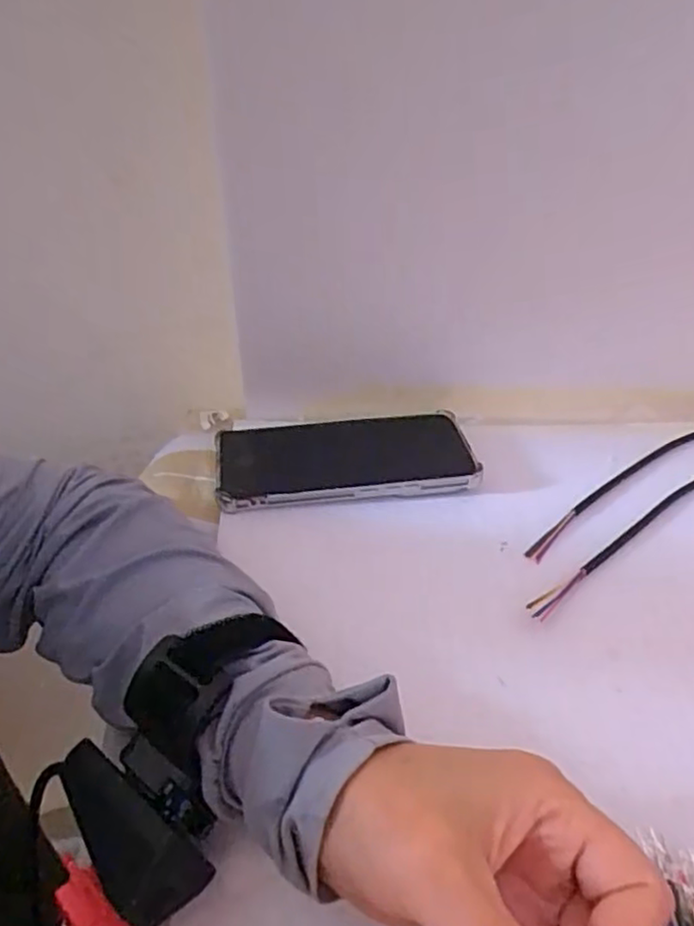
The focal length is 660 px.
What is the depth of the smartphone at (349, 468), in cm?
42.7
